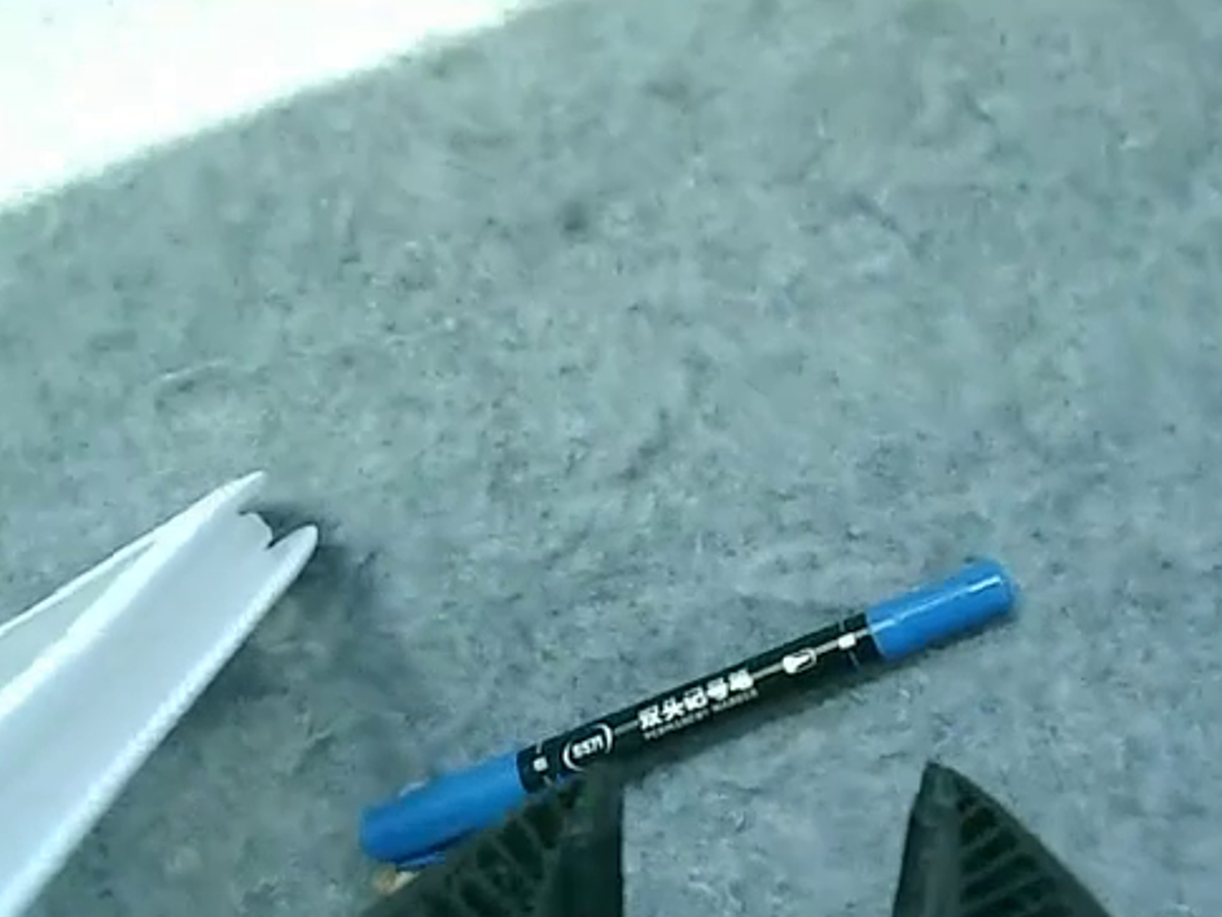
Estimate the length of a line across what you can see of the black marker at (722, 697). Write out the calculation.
Real size ≈ 14.1 cm
Edge pixels: (363, 850), (1008, 576)
Apparent size = sqrt((1008 - 363)^2 + (850 - 576)^2) = 701 px
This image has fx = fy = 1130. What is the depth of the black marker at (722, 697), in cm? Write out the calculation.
Distance = focal length * real size / apparent size = 1130 * 14.1 / 701 = 22.7 cm
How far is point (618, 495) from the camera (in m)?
0.226
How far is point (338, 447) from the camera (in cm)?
24.2
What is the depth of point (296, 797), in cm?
25.0
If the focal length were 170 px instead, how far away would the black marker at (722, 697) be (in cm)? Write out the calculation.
Distance = focal length * real size / apparent size = 170 * 14.1 / 701 = 3.4 cm
